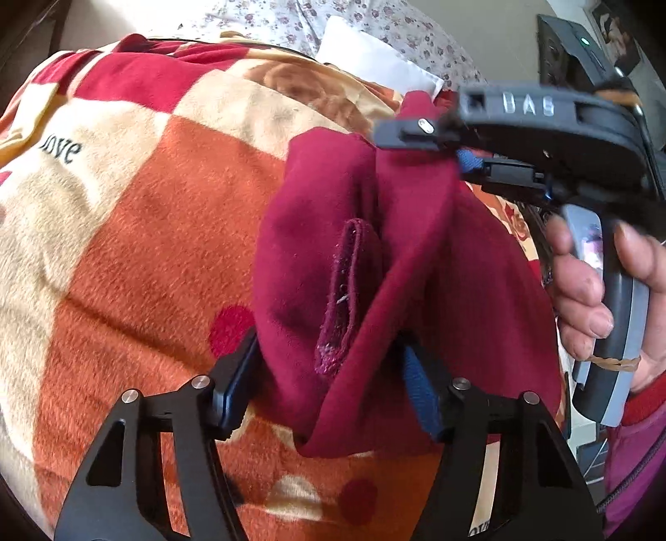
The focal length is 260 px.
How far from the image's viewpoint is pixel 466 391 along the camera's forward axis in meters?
0.067

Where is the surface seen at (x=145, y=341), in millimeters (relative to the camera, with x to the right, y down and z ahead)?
(-83, 32, 91)

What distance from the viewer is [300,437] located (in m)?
0.104

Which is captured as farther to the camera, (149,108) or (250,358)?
(149,108)

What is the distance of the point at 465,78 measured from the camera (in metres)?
0.641

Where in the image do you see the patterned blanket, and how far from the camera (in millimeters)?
(137, 233), 104 millimeters

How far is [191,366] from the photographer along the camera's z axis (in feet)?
0.330

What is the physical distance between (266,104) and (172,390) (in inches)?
7.48

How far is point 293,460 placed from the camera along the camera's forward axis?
10.2 cm

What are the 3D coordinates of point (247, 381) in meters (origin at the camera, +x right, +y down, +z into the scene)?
(-0.030, 0.041, 0.087)

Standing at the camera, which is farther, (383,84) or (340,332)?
(383,84)

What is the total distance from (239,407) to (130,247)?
0.306 feet

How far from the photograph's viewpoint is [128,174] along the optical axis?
10.8 cm

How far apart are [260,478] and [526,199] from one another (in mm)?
234

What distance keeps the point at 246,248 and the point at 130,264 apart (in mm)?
66

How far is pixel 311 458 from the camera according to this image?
107 mm

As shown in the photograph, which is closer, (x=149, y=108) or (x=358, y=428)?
(x=358, y=428)

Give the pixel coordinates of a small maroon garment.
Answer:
(421, 266)

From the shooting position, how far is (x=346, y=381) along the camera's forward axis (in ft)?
0.283
